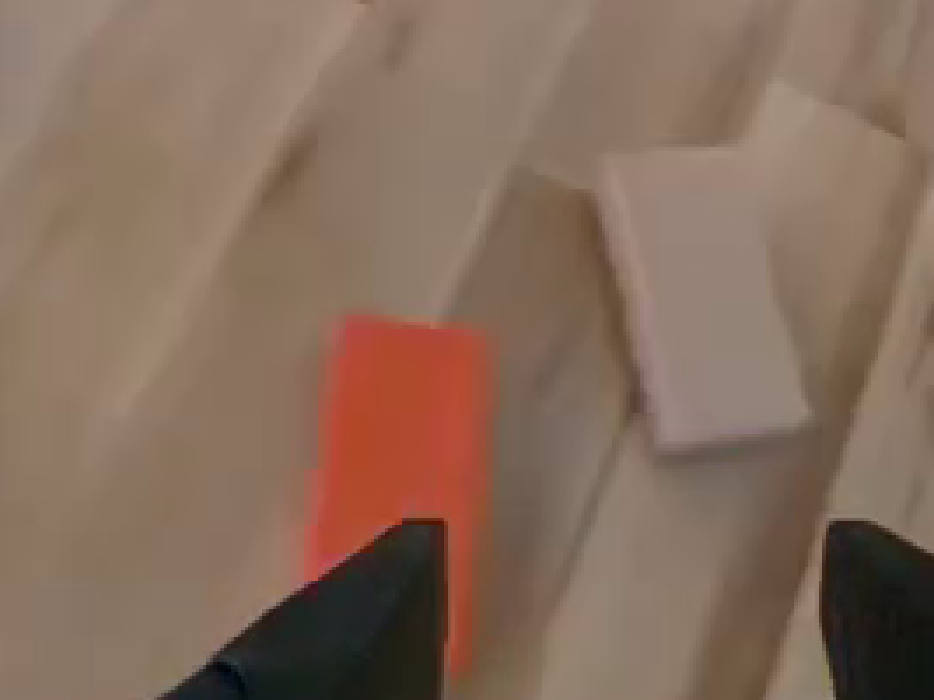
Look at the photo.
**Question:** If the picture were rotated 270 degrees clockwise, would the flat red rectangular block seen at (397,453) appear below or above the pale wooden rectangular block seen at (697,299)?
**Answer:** Below

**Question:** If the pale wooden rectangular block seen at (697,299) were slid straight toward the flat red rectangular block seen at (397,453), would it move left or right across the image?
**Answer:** Left

